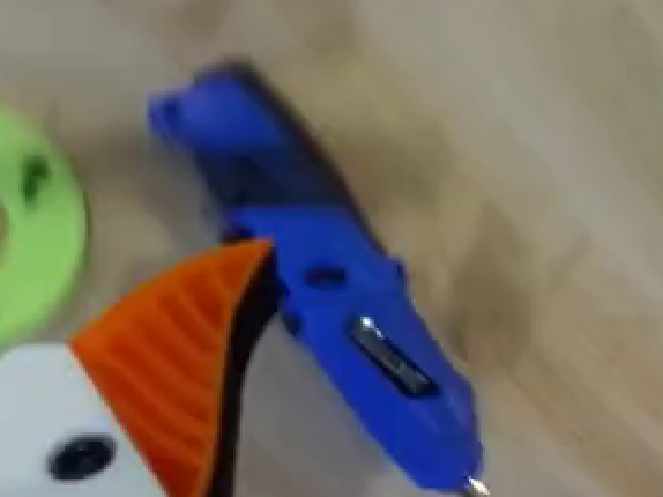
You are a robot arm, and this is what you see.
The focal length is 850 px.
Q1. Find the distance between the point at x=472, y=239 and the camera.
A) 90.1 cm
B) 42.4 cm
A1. B

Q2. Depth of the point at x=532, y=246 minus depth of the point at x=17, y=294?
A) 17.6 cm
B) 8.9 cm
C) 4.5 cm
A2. B

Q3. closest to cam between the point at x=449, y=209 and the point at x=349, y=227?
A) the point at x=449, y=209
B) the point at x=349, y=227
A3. B

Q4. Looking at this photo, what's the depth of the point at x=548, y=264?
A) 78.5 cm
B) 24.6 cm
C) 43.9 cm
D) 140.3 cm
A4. C

